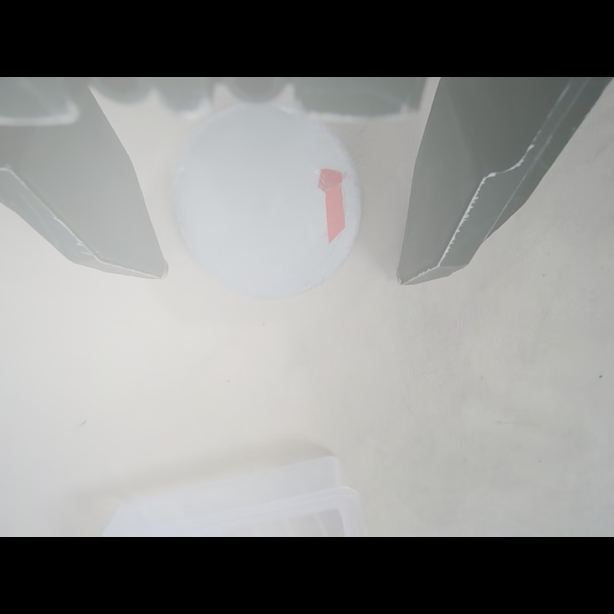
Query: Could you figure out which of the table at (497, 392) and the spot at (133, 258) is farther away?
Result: The table at (497, 392)
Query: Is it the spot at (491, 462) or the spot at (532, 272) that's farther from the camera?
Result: The spot at (491, 462)
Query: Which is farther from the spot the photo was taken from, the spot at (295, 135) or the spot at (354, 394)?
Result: The spot at (354, 394)
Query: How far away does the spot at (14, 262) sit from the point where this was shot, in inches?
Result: 4.3 inches
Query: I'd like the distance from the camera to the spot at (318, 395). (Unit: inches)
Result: 4.9 inches
